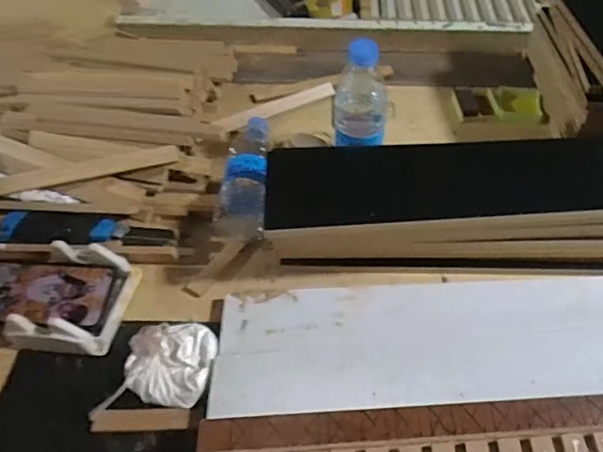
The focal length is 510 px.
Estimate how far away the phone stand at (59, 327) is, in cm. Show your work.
Edge pixels: (98, 244), (49, 351)
True size ≈ 13.1 cm
Apparent size = √((98 - 49)² + (351 - 244)²) = 118 px
Depth = focal length · true size / apparent size = 510 · 13.1 / 118 = 56.6 cm
